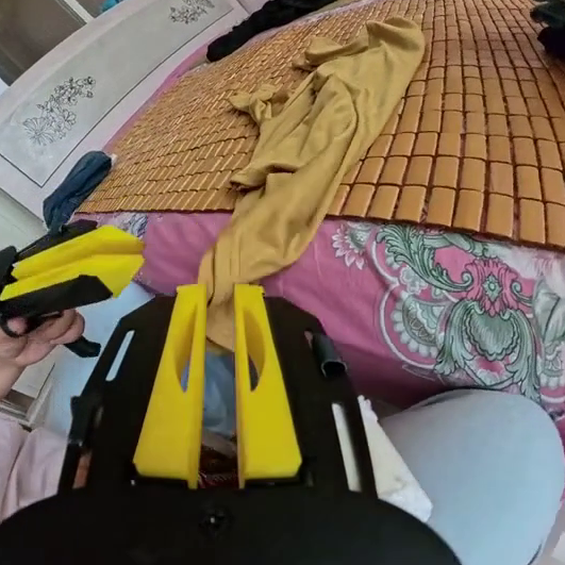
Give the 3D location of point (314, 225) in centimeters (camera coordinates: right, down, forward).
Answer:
(2.9, -5.1, 26.8)

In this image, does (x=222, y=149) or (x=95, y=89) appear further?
(x=95, y=89)

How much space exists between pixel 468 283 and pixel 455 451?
0.111 meters

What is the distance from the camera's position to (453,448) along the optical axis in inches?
5.71

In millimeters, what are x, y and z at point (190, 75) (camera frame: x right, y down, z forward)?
(-355, -908, 1073)

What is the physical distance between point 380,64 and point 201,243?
1.218 ft

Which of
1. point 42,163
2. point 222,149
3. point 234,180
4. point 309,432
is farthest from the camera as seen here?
point 42,163

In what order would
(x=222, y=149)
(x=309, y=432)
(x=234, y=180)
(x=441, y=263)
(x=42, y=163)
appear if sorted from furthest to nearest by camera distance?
(x=42, y=163) → (x=222, y=149) → (x=234, y=180) → (x=441, y=263) → (x=309, y=432)

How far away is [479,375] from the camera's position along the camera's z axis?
183 mm

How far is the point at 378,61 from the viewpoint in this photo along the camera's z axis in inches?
14.61

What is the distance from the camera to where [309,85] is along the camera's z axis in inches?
16.98

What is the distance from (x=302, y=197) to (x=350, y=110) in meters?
0.157

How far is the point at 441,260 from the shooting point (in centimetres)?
21.1

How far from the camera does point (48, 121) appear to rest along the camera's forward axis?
0.891m

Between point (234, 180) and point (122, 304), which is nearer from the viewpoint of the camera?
point (234, 180)

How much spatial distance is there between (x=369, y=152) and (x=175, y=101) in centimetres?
91.5

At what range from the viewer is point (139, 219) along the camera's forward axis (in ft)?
1.526

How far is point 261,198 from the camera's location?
32.3 centimetres

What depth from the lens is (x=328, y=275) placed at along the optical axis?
9.84 inches

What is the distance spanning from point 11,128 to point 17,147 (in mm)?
94

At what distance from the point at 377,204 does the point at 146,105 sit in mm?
1364

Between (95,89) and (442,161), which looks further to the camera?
(95,89)

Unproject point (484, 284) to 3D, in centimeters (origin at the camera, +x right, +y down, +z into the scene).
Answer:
(14.4, 0.1, 19.0)
